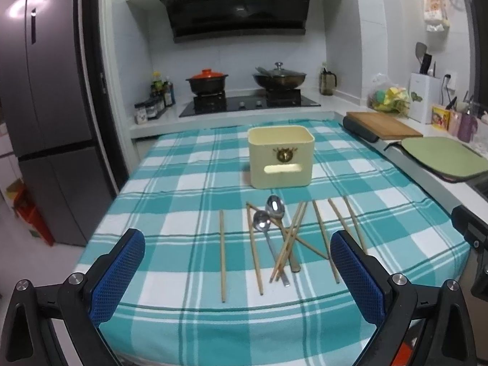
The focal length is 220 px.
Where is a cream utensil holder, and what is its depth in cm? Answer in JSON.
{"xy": [280, 151], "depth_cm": 50.9}
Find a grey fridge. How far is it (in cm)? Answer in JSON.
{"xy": [57, 145], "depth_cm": 95.7}
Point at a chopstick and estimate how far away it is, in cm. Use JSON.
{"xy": [320, 222], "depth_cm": 42.4}
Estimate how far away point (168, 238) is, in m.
0.424
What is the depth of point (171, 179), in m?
0.643
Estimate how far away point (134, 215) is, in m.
0.499
